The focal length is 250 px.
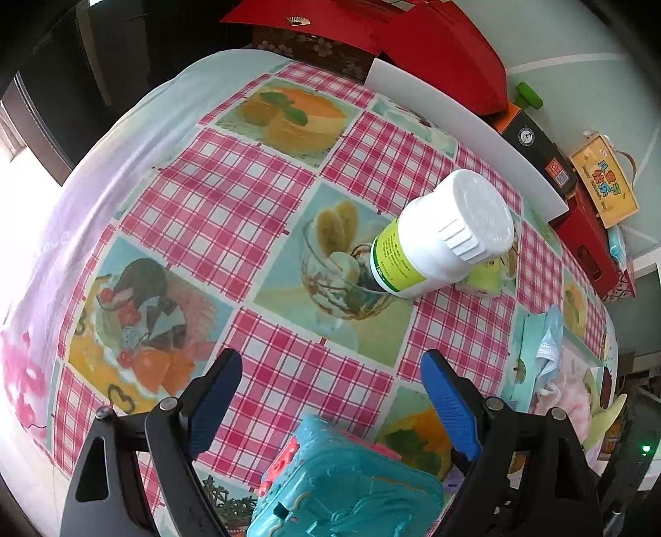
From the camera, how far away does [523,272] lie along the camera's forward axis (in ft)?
0.804

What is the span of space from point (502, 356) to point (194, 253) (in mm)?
295

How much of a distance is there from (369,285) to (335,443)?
0.125 metres

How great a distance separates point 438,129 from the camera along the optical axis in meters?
0.267

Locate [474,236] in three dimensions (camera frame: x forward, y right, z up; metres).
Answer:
(0.102, 0.067, 0.022)

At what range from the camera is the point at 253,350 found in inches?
6.41

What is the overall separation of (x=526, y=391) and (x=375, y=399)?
0.161 metres

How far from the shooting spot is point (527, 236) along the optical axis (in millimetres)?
261

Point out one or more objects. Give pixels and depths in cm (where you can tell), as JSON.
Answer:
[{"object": "green label", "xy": [400, 260], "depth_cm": 15.1}, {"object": "mask", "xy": [547, 343]}, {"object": "teal toy box", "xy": [347, 483], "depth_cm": 7.7}, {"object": "white board", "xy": [462, 132], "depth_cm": 29.4}]

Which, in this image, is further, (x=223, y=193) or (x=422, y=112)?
(x=422, y=112)

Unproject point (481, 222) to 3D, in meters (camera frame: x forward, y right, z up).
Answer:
(0.105, 0.074, 0.030)

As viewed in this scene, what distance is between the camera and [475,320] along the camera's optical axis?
0.692ft

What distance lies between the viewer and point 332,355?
17.4 cm

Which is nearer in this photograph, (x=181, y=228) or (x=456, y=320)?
(x=181, y=228)

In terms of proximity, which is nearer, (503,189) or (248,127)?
(248,127)

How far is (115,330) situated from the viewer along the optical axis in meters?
0.134

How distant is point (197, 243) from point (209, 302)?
45mm

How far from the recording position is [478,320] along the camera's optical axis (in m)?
0.212
